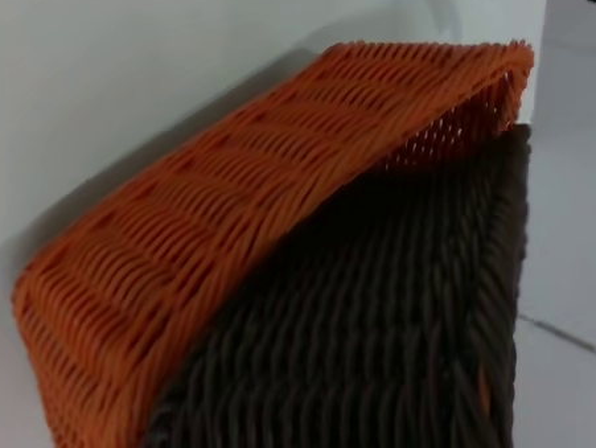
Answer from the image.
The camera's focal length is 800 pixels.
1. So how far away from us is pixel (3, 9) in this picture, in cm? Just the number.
30.6
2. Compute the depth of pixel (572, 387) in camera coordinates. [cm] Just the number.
58.3
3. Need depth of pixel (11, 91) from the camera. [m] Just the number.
0.317
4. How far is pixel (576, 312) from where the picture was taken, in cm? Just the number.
62.5
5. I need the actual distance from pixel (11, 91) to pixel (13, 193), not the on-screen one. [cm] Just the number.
4.3
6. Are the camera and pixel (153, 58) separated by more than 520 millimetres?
no
